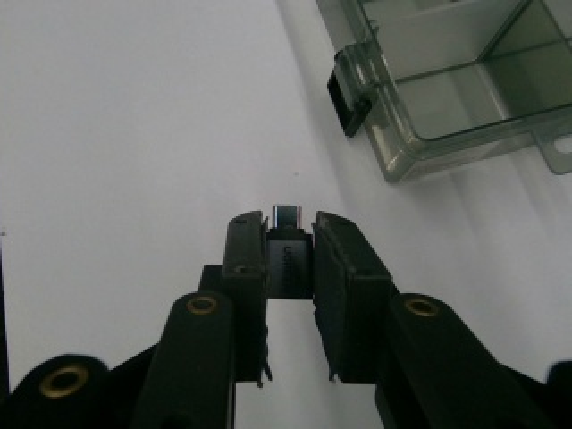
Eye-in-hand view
How far apart are point column 501, row 231 and the small adapter located at column 286, row 249 in real space, point to point? In the real scene, point column 501, row 231 and the small adapter located at column 286, row 249 are separated by 11.0 cm, point to point.
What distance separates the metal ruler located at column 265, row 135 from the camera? I can't spot any metal ruler.
